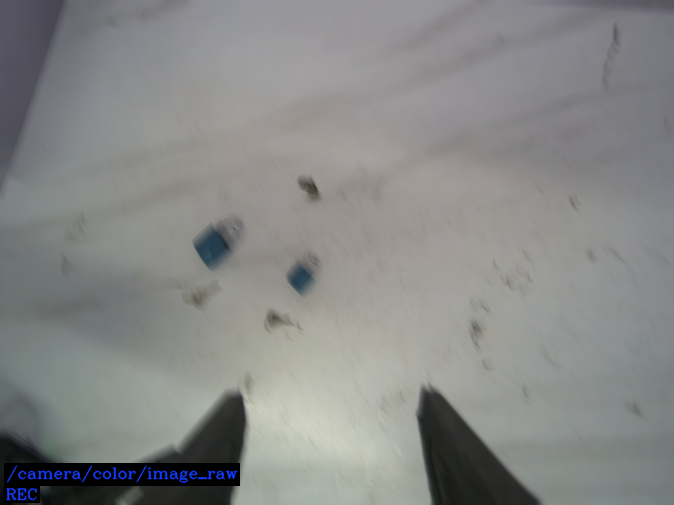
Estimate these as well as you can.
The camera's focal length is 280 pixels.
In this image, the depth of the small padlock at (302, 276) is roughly 13.8 inches.
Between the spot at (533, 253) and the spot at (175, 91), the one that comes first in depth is the spot at (533, 253).
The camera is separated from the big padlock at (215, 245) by 14.5 inches.
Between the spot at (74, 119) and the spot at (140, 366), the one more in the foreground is the spot at (140, 366).
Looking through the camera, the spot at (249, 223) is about 14.9 inches away.
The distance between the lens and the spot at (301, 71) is 15.3 inches.
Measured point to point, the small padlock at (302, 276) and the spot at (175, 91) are 13.2 inches apart.
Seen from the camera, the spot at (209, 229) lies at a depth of 14.7 inches.
